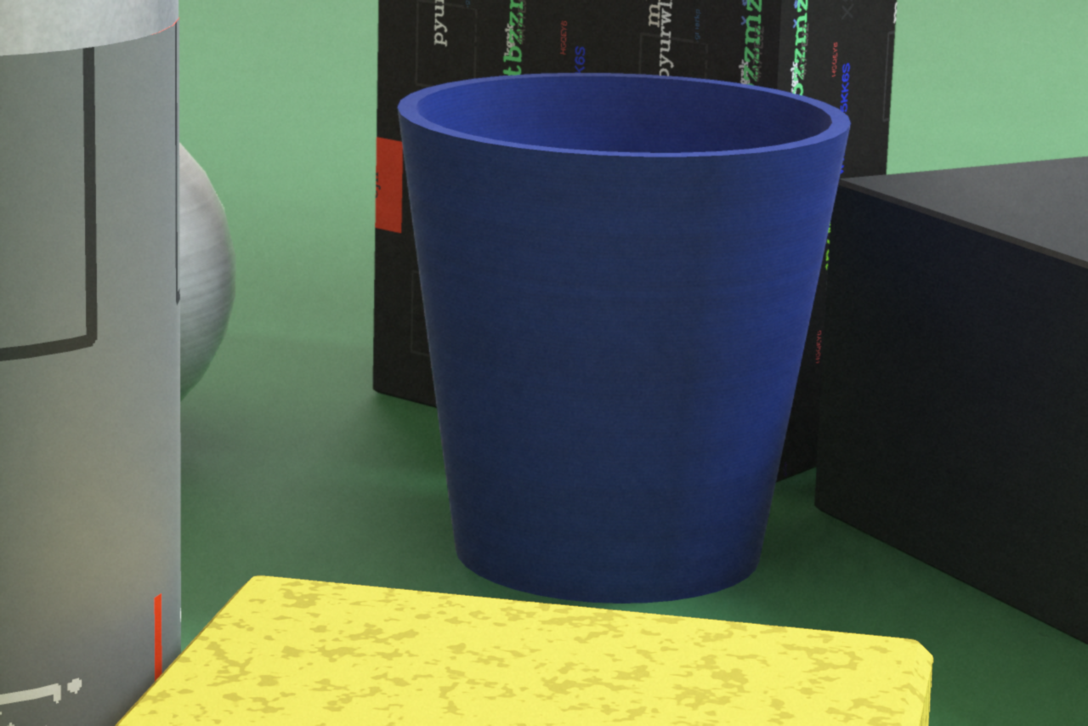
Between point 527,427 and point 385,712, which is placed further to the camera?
point 527,427

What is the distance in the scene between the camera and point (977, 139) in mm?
884

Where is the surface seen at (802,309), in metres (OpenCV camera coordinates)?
(0.042, -0.009, 0.482)

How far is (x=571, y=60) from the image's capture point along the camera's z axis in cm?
55.0

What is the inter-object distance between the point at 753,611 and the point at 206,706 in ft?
0.464

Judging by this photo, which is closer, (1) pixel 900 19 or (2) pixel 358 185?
(2) pixel 358 185

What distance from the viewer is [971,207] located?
497mm

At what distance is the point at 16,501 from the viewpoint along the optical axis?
367mm

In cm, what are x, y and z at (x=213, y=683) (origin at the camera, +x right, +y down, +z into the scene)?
(-4.1, 4.0, 36.8)

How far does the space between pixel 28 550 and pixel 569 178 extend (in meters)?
0.120

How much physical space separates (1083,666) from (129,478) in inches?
6.43

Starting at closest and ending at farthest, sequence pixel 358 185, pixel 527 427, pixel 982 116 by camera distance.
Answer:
pixel 527 427, pixel 358 185, pixel 982 116

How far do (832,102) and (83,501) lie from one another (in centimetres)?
20.8

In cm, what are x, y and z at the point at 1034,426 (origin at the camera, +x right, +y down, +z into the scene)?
(7.9, 1.0, 47.5)

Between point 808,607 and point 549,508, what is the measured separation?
0.151 feet

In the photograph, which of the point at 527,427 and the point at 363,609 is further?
the point at 527,427

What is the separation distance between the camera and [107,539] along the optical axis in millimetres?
378

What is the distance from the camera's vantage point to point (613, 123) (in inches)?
20.52

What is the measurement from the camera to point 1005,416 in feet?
1.578

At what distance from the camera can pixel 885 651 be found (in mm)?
386

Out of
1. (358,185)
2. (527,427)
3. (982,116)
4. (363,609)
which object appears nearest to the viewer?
(363,609)

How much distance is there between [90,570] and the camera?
37.7cm

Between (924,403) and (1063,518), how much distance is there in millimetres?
39
